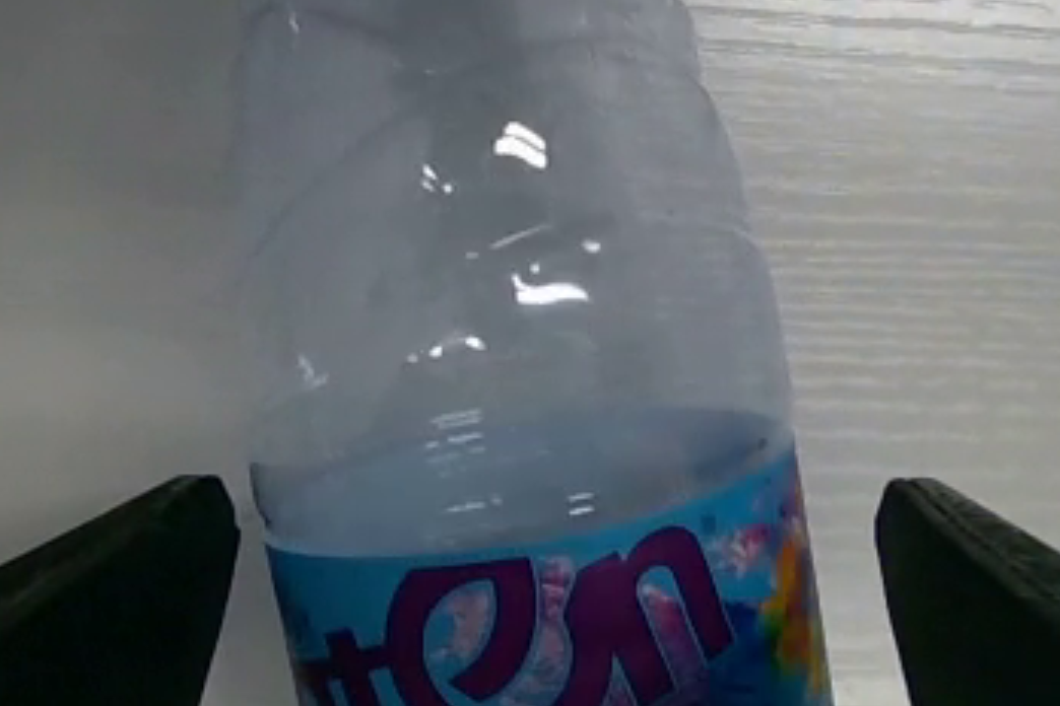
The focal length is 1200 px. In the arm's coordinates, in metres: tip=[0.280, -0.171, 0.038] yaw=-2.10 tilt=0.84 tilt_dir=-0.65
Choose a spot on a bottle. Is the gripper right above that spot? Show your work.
Bottle: pixel (522, 461)
Spot straight below the gripper: (549, 499)
Offset right in the picture ≈ -0.005 m
Offset up in the picture ≈ 0.009 m
Picture right, in the arm's axes = (cos(yaw), sin(yaw)) = (cos(-2.10), sin(-2.10)) = (-0.505, -0.863)
Picture up, in the arm's axes = (-sin(yaw), cos(yaw)) = (0.863, -0.505)
Move = offset right × picture right + offset up × picture up = -0.005 × (-0.505, -0.863) + 0.009 × (0.863, -0.505) = (0.010, 0.000) m
New position = tip + move = (0.280, -0.171) + (0.010, 0.000) = (0.290, -0.171) m
Distance to move = √(0.010² + 0.000²) = 0.010 m
Lined up (within 0.02 m)? 0.010 < 0.02, so yes
